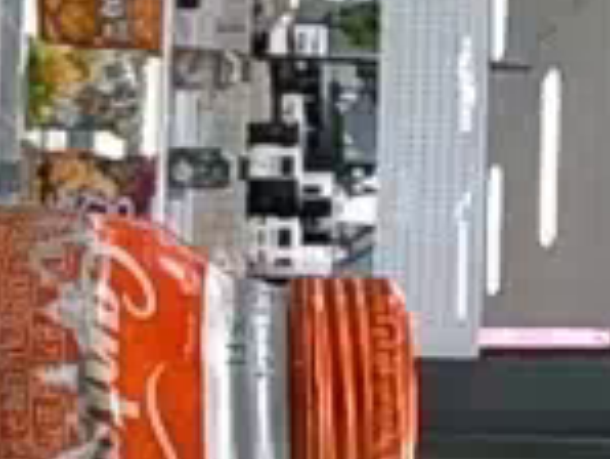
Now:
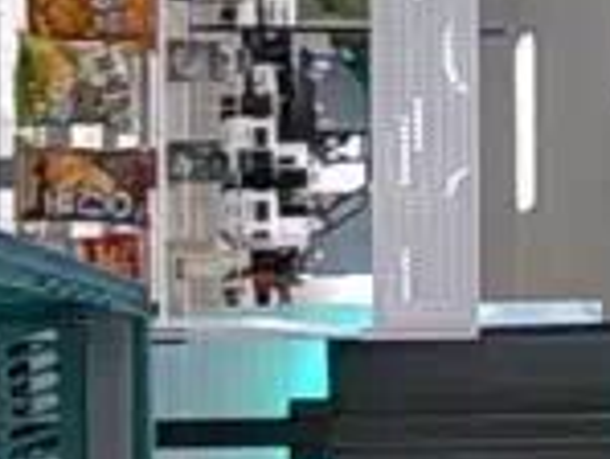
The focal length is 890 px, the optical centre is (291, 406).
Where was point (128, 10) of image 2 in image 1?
[138, 19]
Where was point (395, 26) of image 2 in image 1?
[405, 44]
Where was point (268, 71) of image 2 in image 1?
[296, 101]
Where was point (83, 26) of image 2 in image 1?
[91, 33]
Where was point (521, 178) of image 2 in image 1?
[545, 214]
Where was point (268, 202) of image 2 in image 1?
[291, 230]
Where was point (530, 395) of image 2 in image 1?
[527, 416]
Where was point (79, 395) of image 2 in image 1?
hidden
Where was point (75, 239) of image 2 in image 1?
hidden
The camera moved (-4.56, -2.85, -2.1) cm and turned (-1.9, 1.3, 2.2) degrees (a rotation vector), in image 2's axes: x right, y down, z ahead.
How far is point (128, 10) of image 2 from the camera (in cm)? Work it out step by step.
In image 1: (138, 19)
Lens distortion: small
Without the rotation = (138, 19) rotated by (1.9, -1.3, -2.2) degrees = (99, -12)
Disparity in x = 99 - 128 = -29 px
Pixels from centre = 99 - 291 = -192 px
Depth = (focal length · move right - pixels from centre · move ahead) / disparity = (890 · (-4.56) - (-192) · (-2.1)) / (-29) = (-4058.4 - 403.2) / (-29) = -4461.6 / (-29) = 153.8 cm
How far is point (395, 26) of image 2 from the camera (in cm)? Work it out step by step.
In image 1: (405, 44)
Lens distortion: small
Without the rotation = (405, 44) rotated by (1.9, -1.3, -2.2) degrees = (371, 6)
Disparity in x = 371 - 395 = -24 px
Pixels from centre = 371 - 291 = 80 px
Depth = (focal length · move right - pixels from centre · move ahead) / disparity = (890 · (-4.56) - 80 · (-2.1)) / (-24) = (-4058.4 - (-168)) / (-24) = -3890.4 / (-24) = 162.1 cm
